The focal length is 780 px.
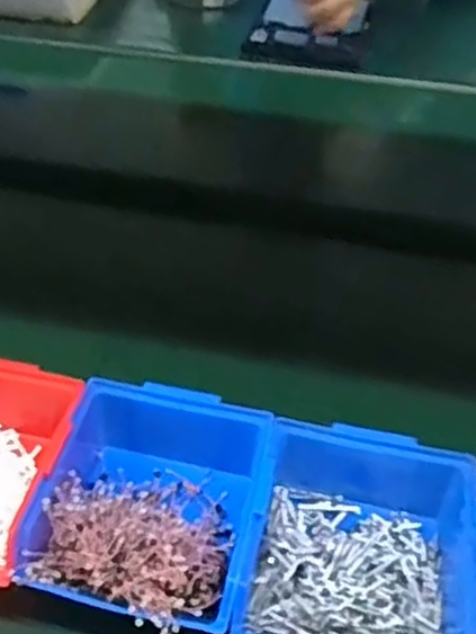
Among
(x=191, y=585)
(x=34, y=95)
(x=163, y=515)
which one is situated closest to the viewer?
(x=191, y=585)

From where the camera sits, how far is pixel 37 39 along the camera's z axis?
1110 mm

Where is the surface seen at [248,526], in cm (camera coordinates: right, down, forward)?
(0.5, 11.5, 42.2)

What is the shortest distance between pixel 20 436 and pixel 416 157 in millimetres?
1499

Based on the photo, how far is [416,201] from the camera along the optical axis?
1869mm

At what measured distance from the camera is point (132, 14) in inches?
49.95

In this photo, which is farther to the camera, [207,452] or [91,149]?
[91,149]

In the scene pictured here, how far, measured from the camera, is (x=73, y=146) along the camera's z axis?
129.6 centimetres

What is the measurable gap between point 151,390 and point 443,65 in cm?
98.4

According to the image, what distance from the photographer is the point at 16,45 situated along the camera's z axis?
1.100 m

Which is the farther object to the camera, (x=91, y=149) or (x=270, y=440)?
(x=91, y=149)

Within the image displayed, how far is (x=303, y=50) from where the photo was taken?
1023mm

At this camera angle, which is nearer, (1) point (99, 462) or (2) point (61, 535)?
(2) point (61, 535)

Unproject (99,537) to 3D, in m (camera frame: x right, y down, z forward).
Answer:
(-0.079, 0.126, 0.431)

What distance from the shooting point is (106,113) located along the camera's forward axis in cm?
128.2

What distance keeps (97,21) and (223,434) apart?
0.893 m

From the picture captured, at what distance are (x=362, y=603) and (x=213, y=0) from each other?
939 millimetres

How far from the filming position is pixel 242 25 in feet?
3.752

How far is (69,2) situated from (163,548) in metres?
0.869

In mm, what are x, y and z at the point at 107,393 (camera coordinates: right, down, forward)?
(-83, 49, 488)

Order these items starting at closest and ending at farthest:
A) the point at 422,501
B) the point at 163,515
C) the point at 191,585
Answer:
1. the point at 191,585
2. the point at 163,515
3. the point at 422,501

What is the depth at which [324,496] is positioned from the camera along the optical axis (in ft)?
1.673

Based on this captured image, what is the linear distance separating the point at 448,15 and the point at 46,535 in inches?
42.33
